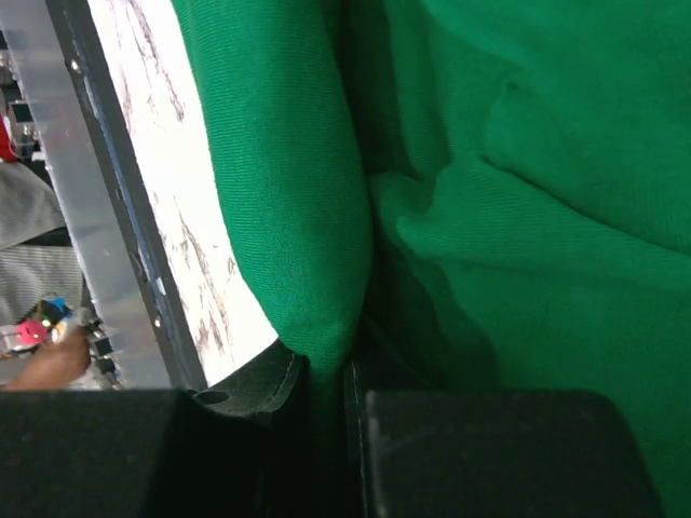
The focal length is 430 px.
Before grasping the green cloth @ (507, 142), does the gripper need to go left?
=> no
